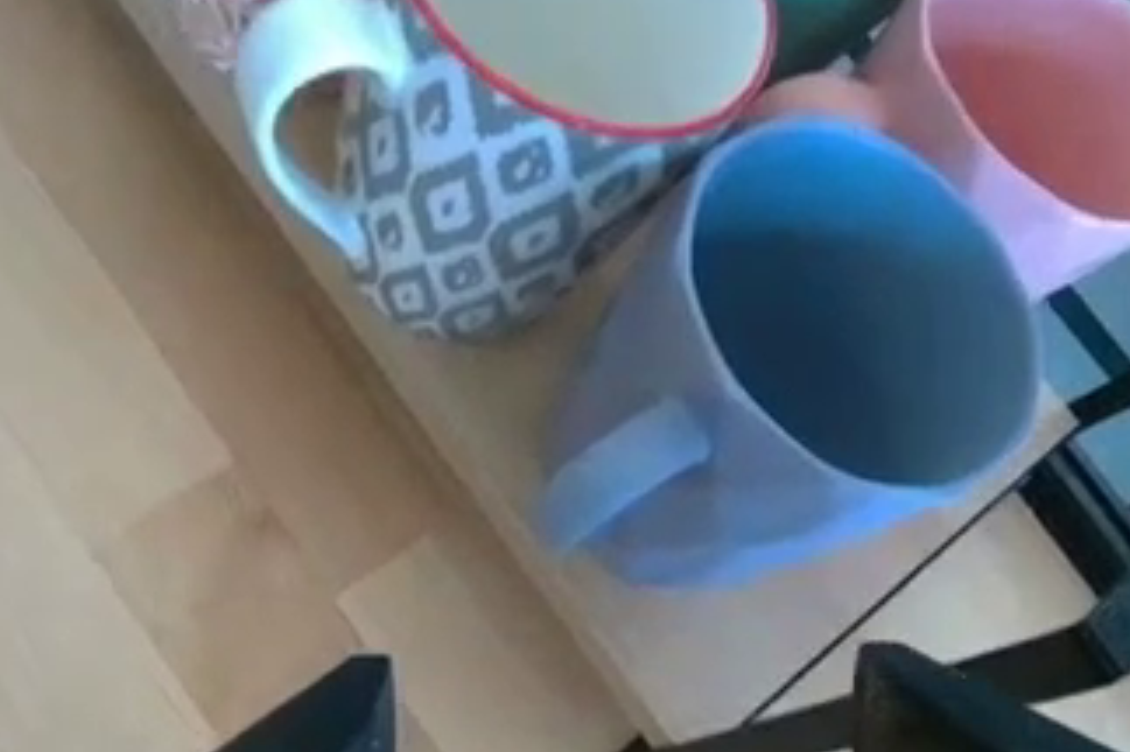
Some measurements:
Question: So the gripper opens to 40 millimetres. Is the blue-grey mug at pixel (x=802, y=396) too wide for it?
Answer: Yes

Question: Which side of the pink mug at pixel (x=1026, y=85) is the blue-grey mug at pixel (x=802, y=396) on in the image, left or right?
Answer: Left

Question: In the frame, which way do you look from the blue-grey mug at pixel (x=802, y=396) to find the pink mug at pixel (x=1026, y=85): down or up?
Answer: Up

